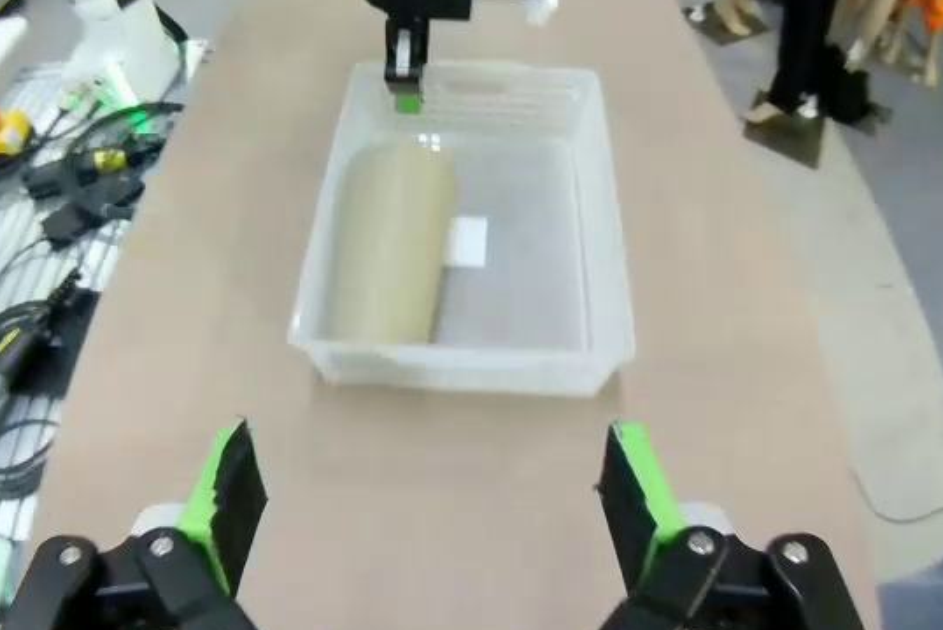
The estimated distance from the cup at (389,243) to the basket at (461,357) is 9.2 cm.
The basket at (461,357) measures 21.5 cm across.
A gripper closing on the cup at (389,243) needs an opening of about 7.4 cm.
